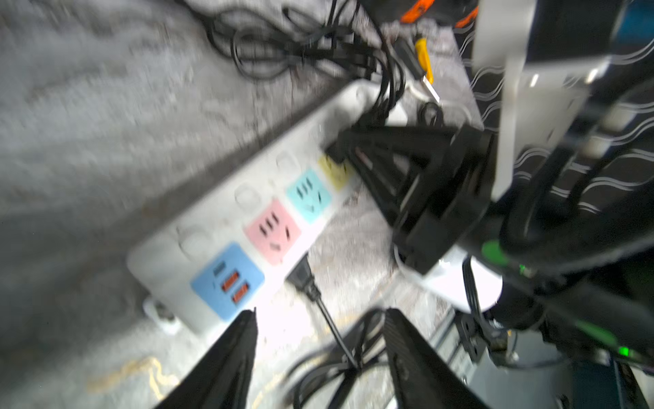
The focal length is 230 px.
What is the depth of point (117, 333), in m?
0.134
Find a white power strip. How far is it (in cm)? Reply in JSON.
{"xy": [214, 264], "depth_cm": 14.2}
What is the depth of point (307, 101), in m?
0.246
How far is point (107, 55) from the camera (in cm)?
15.5
